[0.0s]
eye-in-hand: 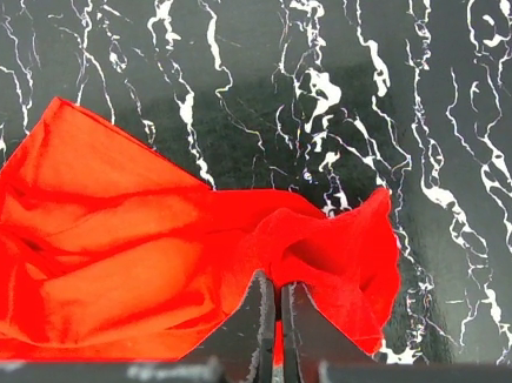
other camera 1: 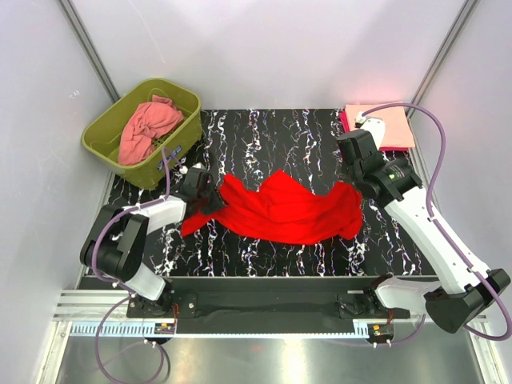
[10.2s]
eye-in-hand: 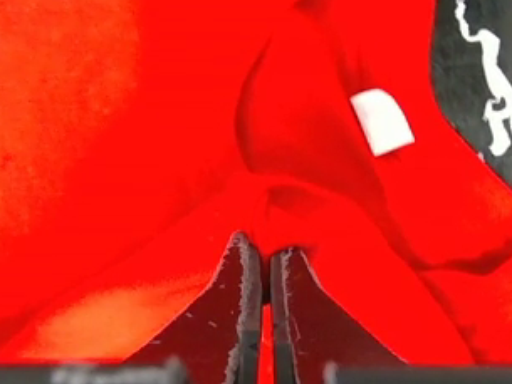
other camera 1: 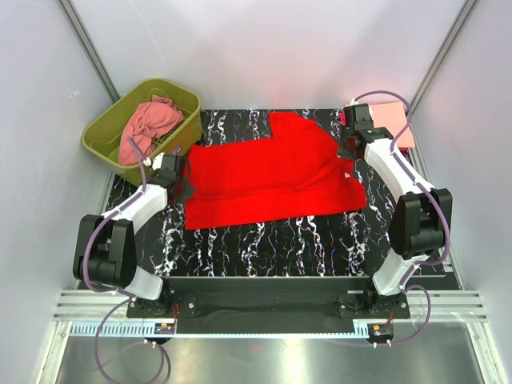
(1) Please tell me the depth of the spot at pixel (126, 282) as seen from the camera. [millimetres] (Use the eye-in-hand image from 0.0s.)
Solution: 384 millimetres.
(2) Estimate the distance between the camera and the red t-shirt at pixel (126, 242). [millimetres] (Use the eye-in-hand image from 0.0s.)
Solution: 397 millimetres.
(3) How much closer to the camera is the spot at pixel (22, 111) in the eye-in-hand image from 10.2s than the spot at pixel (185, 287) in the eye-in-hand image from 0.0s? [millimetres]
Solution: 93 millimetres.
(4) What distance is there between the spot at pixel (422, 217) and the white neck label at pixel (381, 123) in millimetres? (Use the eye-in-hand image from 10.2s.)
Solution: 44 millimetres.
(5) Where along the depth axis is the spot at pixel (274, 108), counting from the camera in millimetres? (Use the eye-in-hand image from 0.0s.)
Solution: 422 millimetres.
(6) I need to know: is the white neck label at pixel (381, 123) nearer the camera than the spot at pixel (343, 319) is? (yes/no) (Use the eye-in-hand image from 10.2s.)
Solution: No.
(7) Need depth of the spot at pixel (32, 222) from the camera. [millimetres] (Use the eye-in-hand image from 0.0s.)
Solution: 406 millimetres.
